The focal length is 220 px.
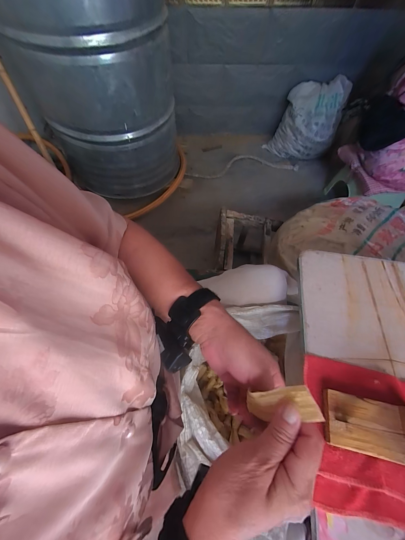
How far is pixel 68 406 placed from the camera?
146 mm

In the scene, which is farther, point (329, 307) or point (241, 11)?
point (241, 11)

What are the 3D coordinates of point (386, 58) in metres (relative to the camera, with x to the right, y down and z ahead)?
(0.874, -1.005, 1.047)

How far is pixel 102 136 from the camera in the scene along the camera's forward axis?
2.743 feet

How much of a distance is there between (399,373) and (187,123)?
5.155 ft

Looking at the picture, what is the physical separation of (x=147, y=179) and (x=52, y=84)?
0.438 metres

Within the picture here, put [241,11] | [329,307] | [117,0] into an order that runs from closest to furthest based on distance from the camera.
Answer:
[329,307] → [117,0] → [241,11]

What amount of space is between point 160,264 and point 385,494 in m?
0.369

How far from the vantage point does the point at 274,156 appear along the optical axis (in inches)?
53.39

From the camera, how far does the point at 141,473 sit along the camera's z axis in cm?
19.0

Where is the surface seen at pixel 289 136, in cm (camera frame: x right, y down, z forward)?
(49.3, -75.2, 124.4)

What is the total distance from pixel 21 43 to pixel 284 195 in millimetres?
1127

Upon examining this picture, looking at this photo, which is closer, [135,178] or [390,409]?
[390,409]

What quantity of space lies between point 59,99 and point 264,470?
1.064 metres

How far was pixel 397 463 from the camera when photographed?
259 millimetres

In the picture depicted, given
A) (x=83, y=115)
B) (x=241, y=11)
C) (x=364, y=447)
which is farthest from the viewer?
(x=241, y=11)

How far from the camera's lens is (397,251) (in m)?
0.577

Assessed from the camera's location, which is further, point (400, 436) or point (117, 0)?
point (117, 0)

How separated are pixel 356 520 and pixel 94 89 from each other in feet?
3.580

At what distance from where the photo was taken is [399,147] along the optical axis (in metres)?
0.760

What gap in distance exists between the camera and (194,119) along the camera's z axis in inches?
53.72

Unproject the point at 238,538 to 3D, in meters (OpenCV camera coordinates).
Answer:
(0.026, 0.197, 0.161)

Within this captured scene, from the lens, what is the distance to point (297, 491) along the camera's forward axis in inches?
6.33
